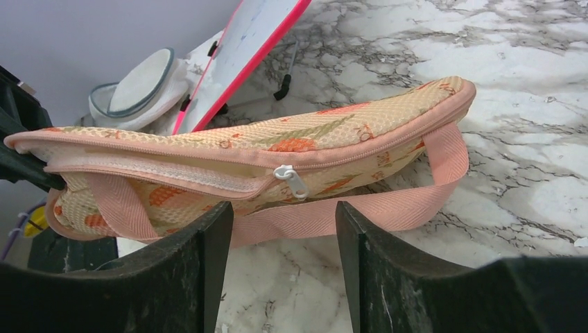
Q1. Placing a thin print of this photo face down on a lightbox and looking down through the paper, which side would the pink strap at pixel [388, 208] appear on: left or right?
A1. left

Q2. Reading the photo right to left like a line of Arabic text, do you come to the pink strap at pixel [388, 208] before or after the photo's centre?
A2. before

